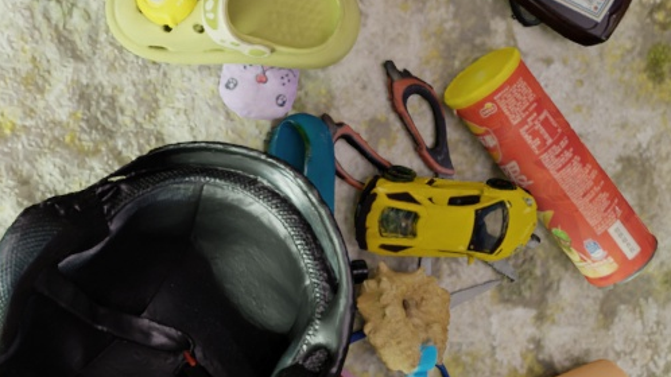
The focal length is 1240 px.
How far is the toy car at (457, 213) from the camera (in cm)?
99.3
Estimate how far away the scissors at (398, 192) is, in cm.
102.4
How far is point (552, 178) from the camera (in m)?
0.992
